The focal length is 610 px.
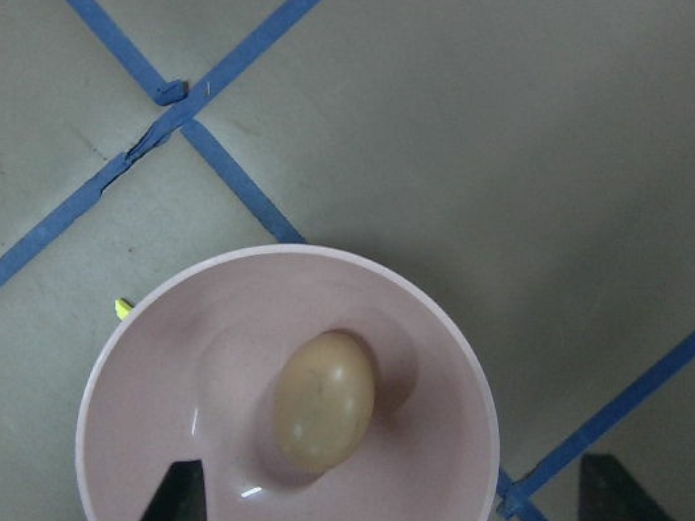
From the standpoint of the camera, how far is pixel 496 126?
0.276m

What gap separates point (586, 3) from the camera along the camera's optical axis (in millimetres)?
272

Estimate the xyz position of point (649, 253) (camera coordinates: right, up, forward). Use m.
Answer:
(0.139, 0.003, 0.283)

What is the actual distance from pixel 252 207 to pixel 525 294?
5.18 inches

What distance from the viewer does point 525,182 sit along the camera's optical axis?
0.915ft

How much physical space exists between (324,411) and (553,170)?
148 millimetres

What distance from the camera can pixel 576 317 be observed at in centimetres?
28.5

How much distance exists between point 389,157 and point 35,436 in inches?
8.23

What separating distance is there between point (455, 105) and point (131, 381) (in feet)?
0.591

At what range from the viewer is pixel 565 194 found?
0.280 metres

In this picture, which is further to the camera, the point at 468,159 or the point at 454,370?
the point at 468,159

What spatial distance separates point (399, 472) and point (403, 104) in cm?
16.1

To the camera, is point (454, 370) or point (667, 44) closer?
point (454, 370)

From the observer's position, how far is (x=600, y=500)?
13.5cm

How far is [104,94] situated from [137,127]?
0.81 inches

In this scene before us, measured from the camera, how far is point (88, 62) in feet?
0.887

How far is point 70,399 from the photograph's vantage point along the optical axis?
0.284 metres

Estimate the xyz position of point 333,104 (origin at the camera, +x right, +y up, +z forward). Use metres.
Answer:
(-0.006, 0.070, 0.274)

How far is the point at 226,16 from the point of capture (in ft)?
0.885

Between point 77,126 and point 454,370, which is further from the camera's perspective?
point 77,126

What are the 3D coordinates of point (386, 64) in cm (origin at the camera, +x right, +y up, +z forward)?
(1.7, 8.8, 27.3)
